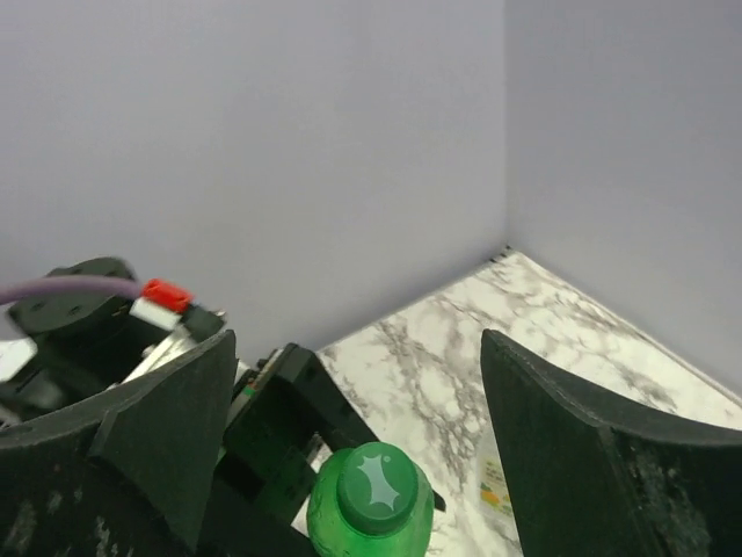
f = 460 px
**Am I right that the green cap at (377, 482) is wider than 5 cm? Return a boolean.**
false

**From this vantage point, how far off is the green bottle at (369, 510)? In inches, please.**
6.2 in

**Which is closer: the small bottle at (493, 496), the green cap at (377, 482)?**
the green cap

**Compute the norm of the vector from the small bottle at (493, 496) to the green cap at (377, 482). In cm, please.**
47.3 cm

